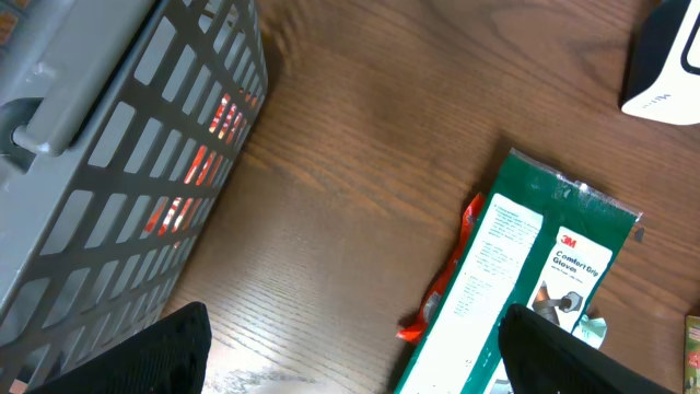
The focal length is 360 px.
<question>To move the packet at (552, 228) closer to the middle of the picture, which way would it have to go, left or right?</question>
<answer>left</answer>
<question>Would the packet at (552, 228) appear on the left or right if this photo were shown unmirrored?</question>
<answer>right</answer>
